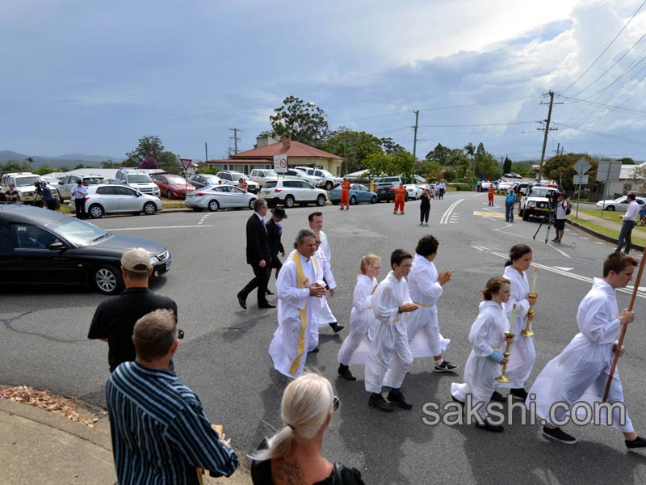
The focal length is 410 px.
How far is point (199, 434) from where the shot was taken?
1930 millimetres

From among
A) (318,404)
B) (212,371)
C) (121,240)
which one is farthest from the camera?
(121,240)

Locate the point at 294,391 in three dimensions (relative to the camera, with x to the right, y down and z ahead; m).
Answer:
(-0.12, 0.64, 1.77)

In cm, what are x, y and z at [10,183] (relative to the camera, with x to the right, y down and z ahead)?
(-1391, -260, 1780)

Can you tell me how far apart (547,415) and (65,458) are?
4207mm

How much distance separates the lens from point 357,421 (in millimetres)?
4042

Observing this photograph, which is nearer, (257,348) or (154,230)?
(257,348)

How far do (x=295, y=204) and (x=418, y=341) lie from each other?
22704 mm

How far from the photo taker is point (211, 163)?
6024cm

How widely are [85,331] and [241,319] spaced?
2273 mm

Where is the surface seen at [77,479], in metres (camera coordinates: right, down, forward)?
(-1.88, 1.81, 3.08)

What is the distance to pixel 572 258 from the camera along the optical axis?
1244 centimetres

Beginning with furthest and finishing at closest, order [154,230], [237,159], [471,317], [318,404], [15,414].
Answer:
[237,159] → [154,230] → [471,317] → [15,414] → [318,404]

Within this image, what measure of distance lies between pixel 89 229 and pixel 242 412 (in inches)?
244

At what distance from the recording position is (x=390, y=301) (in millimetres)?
4072

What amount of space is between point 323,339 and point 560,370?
3059 mm

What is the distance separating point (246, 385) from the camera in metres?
4.61

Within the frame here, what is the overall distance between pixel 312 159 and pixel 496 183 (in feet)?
107

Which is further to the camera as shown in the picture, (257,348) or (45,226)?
(45,226)

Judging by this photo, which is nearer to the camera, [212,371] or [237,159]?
[212,371]

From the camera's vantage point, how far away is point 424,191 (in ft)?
62.6

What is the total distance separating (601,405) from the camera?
12.6ft

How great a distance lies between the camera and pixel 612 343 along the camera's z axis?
376 cm
